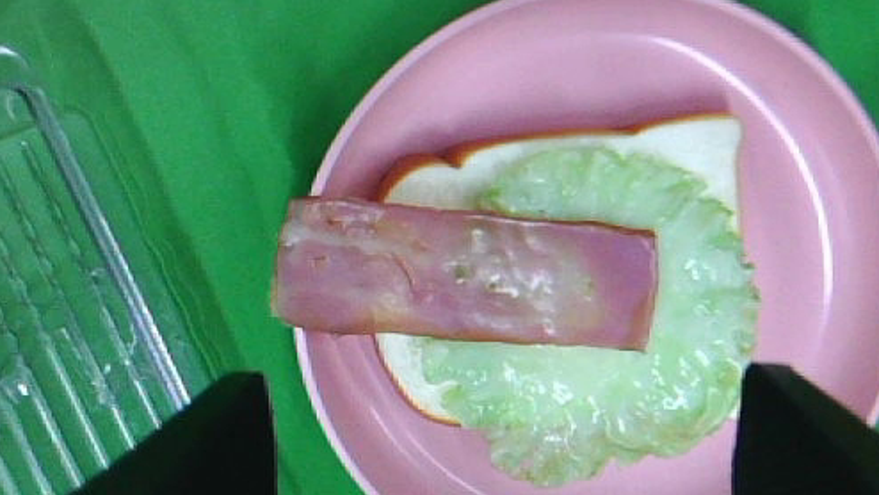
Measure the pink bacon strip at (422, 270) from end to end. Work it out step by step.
Physical size ~ 12.3 cm
Edges: (276, 262), (655, 283)
Size in the image = sqrt((655 - 276)**2 + (283 - 262)**2) = 380 px
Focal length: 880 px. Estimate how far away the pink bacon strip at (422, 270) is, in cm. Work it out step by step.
Depth = focal length * physical size / size in the image = 880 * 12.3 / 380 = 28.5 cm
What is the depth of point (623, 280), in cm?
29.0
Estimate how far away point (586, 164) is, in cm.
29.2
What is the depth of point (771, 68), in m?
0.300
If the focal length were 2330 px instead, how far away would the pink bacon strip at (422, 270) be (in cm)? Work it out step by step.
Depth = focal length * physical size / size in the image = 2330 * 12.3 / 380 = 75.4 cm
